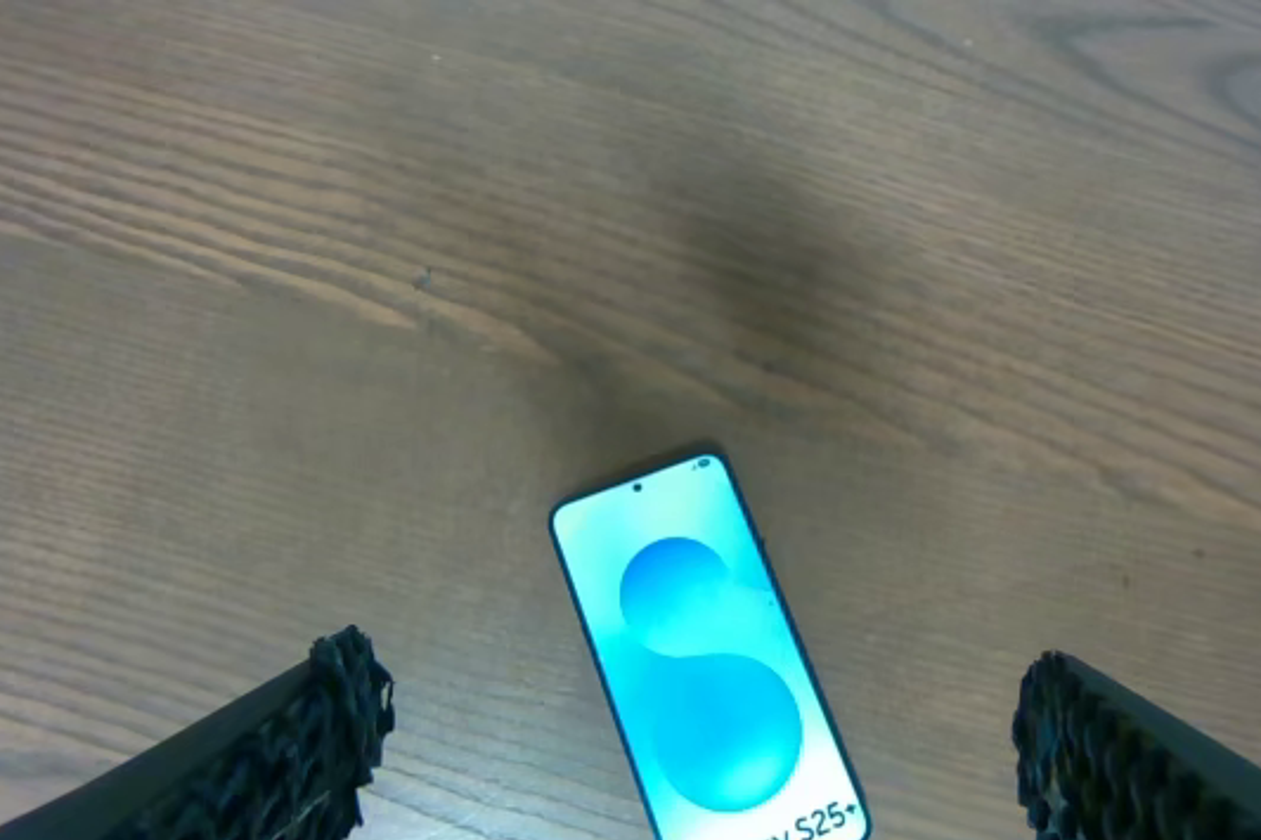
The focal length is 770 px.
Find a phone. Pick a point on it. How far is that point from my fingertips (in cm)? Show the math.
Where the fingertips would meet: pixel (693, 698), depth ≈ 9.5 cm
Phone: pixel (746, 777), depth ≈ 27.7 cm
Forward = object depth - fingertip depth = 27.7 - 9.5 = 18.2 cm
Right of the fingertips ≈ 1.7 cm
Down from the fingertips ≈ 9.3 cm
Total distance = √(forward² + right² + down²) = √(18.2² + 1.7² + 9.3²) = 20.5 cm
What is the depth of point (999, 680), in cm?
30.7
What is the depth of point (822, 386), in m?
0.334
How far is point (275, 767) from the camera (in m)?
0.077
